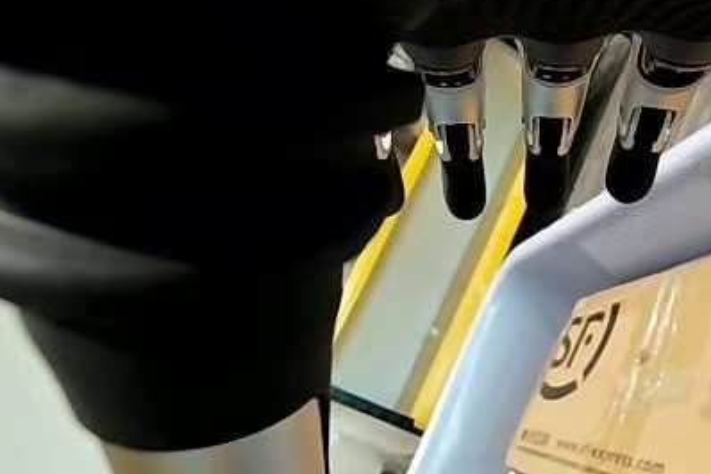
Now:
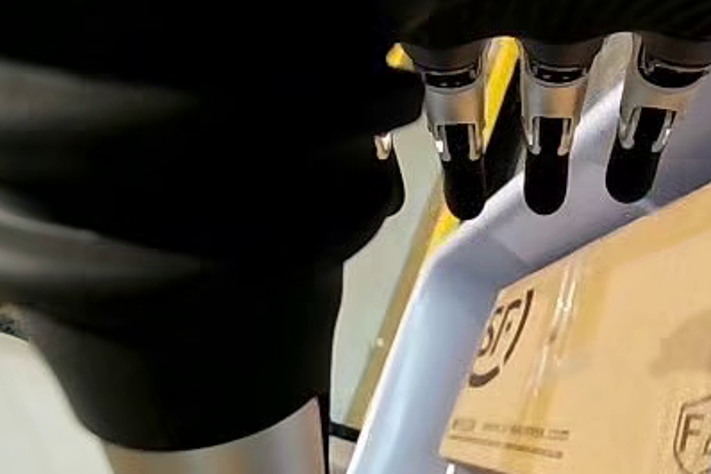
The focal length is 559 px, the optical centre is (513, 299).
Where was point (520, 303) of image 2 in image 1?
[603, 316]
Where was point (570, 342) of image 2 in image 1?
[666, 367]
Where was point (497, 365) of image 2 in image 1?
[575, 380]
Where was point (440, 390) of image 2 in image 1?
[507, 398]
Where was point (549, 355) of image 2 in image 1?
[639, 377]
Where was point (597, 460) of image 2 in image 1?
out of view
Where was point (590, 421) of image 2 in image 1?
[691, 458]
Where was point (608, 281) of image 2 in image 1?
out of view
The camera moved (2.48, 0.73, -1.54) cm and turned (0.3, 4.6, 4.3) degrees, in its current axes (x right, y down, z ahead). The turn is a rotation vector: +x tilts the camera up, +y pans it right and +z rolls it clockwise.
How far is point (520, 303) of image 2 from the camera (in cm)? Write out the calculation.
Match in image 1: (603, 316)
Lens distortion: small
With the camera's turn undone = (603, 316) rotated by (-0.3, -4.6, -4.3) degrees = (559, 314)
Disparity in x = 559 - 520 = 39 px
Pixels from centre = 559 - 513 = 46 px
Depth = (focal length * move right - pixels from centre * move ahead) / disparity = (559 * 2.48 - 46 * (-1.54)) / 39 = (1386.32 - (-70.84)) / 39 = 1457.16 / 39 = 37.4 cm
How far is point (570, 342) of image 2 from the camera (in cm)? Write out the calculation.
Match in image 1: (666, 367)
Lens distortion: small
With the camera's turn undone = (666, 367) rotated by (-0.3, -4.6, -4.3) degrees = (623, 359)
Disparity in x = 623 - 570 = 53 px
Pixels from centre = 623 - 513 = 110 px
Depth = (focal length * move right - pixels from centre * move ahead) / disparity = (559 * 2.48 - 110 * (-1.54)) / 53 = (1386.32 - (-169.4)) / 53 = 1555.72 / 53 = 29.4 cm
